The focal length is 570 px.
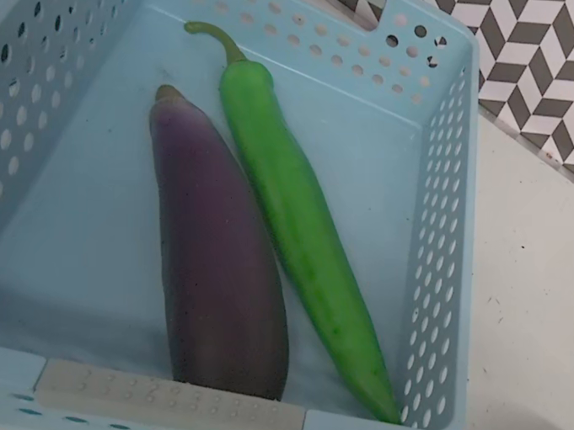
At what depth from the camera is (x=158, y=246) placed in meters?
0.368

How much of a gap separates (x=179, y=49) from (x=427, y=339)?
26.4cm

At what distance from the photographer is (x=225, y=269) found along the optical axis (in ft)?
1.049

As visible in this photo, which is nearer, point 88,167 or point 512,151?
point 88,167

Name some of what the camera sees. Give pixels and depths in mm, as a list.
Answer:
- blue basket [172, 406]: 226 mm

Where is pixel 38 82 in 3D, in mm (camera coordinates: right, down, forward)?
(-111, -57, 362)

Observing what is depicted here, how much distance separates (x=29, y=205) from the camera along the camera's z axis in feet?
1.211

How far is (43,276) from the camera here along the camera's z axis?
34.6cm

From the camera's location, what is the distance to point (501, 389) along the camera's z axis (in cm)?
35.4

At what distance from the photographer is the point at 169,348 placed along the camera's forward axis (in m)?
0.333

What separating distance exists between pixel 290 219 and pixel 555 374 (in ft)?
0.689

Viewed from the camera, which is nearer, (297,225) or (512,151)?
(297,225)

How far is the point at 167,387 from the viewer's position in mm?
230

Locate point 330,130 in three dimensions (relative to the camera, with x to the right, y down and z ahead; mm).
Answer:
(36, -58, 454)

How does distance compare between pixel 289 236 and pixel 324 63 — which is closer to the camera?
pixel 289 236

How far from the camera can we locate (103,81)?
1.409 feet

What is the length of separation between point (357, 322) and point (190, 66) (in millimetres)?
217

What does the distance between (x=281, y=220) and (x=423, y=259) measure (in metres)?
0.088
